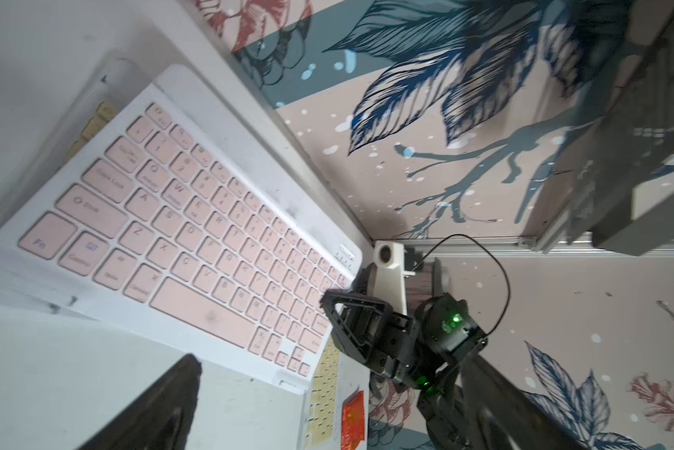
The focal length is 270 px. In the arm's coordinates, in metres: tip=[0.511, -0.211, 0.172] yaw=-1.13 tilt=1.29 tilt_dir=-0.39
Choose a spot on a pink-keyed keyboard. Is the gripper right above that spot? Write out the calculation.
Pink-keyed keyboard: pixel (156, 224)
Going straight down, the gripper lands at: (77, 335)
Error right in the picture ≈ 0.023 m
Error up in the picture ≈ 0.060 m
Picture right, in the arm's axes = (cos(yaw), sin(yaw)) = (cos(-1.13), sin(-1.13)) = (0.427, -0.904)
Picture up, in the arm's axes = (-sin(yaw), cos(yaw)) = (0.904, 0.427)
Move = error right · picture right + error up · picture up = 0.023 · (0.427, -0.904) + 0.060 · (0.904, 0.427) = (0.064, 0.005) m
Goal = tip + move = (0.511, -0.211) + (0.064, 0.005) = (0.575, -0.206) m
Distance to move = √(0.064² + 0.005²) = 0.064 m
Lined up (within 0.02 m)? 0.064 ≥ 0.02, so no
